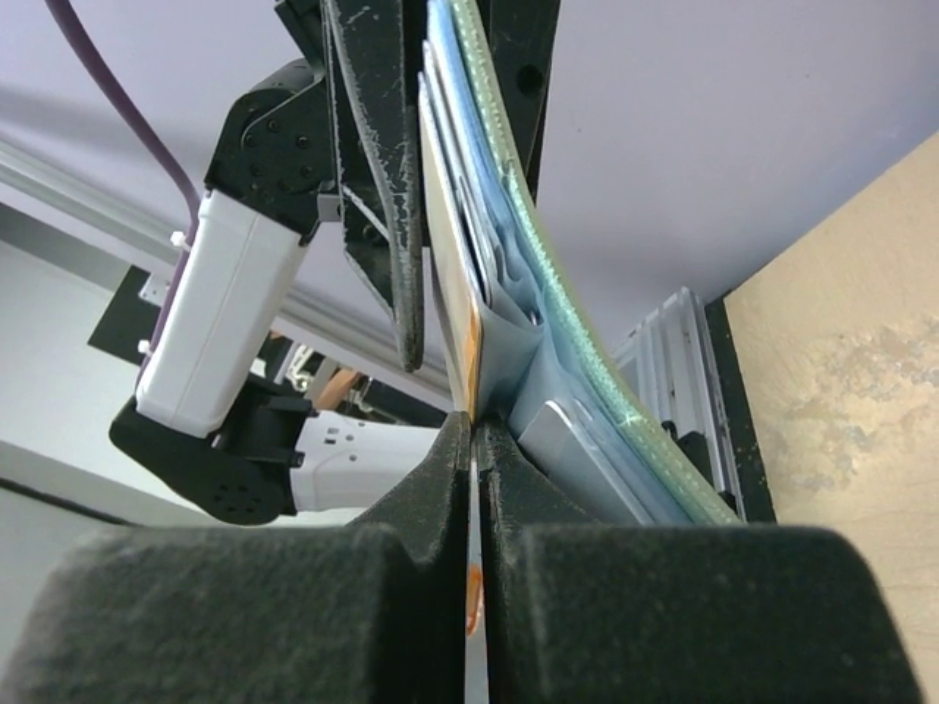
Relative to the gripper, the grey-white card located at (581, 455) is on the right.
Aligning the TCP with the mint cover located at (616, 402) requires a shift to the right.
